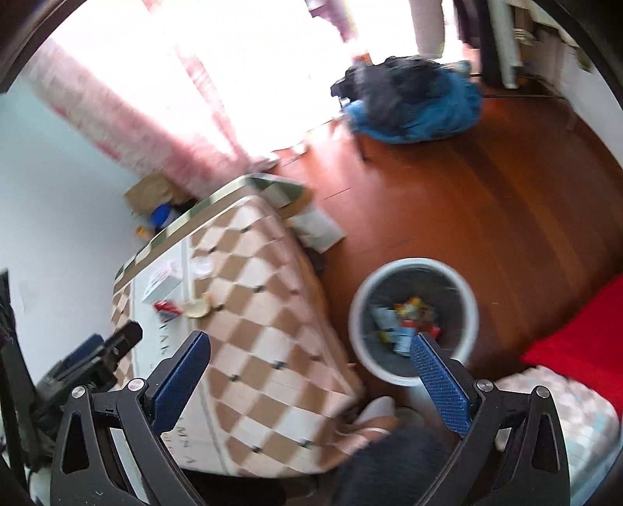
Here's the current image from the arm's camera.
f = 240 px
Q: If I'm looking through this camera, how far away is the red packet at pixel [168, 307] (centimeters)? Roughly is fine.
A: 40 centimeters
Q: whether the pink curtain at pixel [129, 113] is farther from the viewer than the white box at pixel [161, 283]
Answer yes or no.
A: yes
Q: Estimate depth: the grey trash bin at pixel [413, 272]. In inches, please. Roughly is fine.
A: 19 inches
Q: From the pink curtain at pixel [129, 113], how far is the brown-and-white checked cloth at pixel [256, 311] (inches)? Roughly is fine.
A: 36 inches
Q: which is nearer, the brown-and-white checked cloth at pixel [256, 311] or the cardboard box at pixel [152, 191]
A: the brown-and-white checked cloth
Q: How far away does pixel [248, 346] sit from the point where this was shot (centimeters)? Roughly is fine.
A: 34 centimeters
